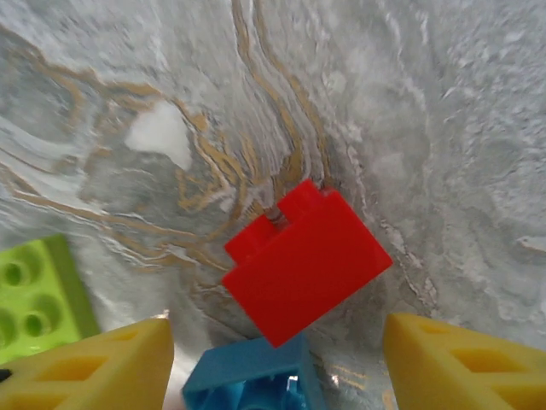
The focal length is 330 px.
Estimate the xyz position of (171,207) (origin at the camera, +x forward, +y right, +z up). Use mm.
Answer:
(104, -32, -1)

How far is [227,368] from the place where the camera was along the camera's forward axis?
8.7 cm

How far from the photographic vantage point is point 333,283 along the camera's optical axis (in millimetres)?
69

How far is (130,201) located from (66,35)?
0.178 feet

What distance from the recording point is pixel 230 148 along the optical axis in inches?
3.93

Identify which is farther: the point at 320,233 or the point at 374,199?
the point at 374,199

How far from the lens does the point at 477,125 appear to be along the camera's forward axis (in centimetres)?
9.2

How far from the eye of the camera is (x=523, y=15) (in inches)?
3.46

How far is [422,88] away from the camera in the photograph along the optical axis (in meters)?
0.092

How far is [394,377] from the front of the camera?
87 mm

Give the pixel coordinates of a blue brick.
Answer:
[252,376]

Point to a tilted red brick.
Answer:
[303,260]

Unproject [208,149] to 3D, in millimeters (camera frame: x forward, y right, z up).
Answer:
(101, -20, 17)

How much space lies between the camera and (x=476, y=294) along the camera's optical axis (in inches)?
3.80

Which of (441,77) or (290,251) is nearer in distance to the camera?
(290,251)

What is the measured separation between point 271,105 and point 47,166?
0.075 m

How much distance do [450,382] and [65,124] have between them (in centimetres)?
12.2

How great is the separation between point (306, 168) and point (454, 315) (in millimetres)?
62
